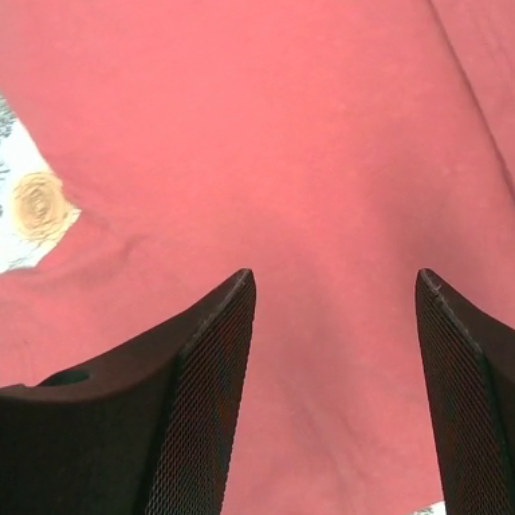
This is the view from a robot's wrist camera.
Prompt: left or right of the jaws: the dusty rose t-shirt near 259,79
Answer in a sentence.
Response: Aligning the TCP with the dusty rose t-shirt near 259,79 requires a shift to the left.

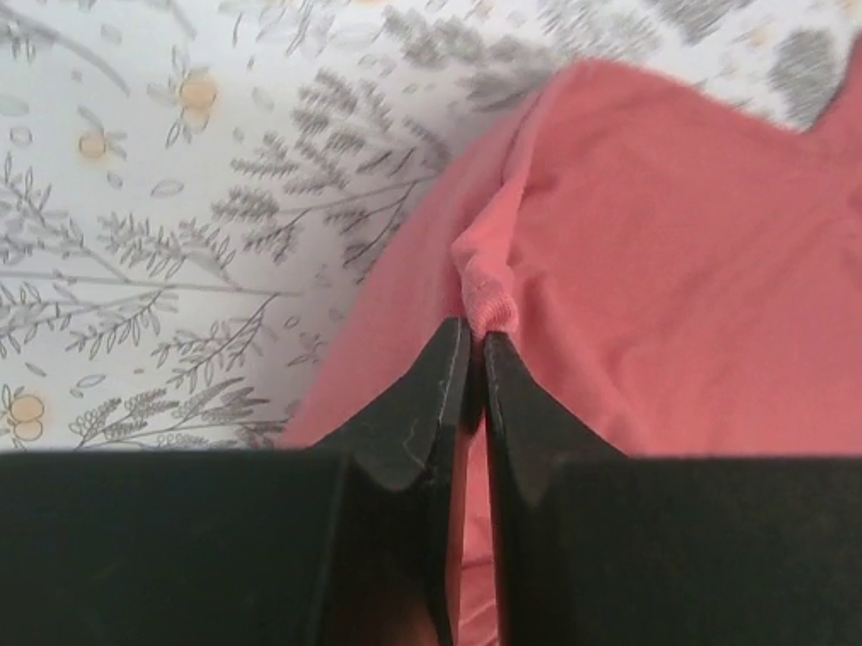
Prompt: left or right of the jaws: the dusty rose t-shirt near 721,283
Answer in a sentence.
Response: Aligning the TCP with the dusty rose t-shirt near 721,283 requires a shift to the right.

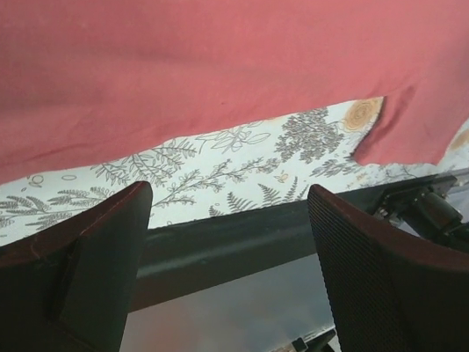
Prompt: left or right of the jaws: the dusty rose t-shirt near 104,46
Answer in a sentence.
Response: Aligning the TCP with the dusty rose t-shirt near 104,46 requires a shift to the left.

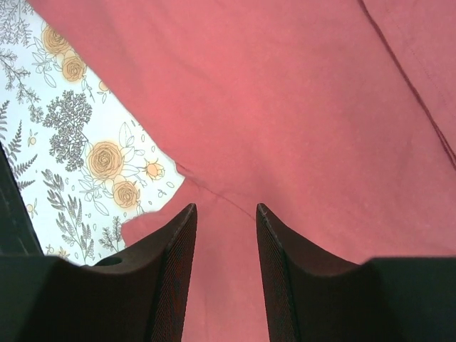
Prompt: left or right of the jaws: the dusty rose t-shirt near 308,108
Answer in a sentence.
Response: Aligning the TCP with the dusty rose t-shirt near 308,108 requires a shift to the right.

